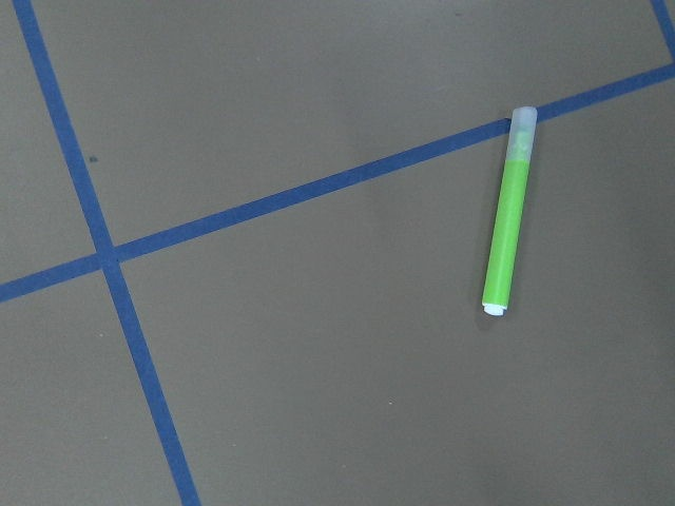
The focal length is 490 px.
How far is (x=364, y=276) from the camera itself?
310mm

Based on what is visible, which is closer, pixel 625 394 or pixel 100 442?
pixel 100 442

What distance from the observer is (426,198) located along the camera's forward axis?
0.317 m

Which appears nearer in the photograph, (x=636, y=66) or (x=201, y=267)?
(x=201, y=267)

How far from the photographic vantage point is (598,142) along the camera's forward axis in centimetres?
33.2

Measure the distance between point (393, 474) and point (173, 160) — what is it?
0.781 ft

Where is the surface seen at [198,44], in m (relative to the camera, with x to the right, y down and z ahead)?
(-0.087, -0.132, 0.307)

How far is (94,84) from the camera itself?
0.299m

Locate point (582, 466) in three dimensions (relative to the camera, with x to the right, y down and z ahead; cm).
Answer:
(16.0, 13.8, 31.8)

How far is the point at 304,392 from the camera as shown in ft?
0.991

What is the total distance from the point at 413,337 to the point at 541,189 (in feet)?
0.429

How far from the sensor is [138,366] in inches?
11.52

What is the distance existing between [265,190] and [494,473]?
0.758 feet

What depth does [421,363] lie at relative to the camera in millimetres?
311

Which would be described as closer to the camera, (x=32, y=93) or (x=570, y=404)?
(x=32, y=93)

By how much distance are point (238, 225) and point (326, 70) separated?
0.115m

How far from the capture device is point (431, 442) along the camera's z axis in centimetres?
30.8

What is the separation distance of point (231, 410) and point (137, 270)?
102 millimetres

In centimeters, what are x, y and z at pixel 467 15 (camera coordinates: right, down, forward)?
(8.7, -16.1, 32.7)

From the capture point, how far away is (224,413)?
11.67 inches

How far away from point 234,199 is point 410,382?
0.522 ft
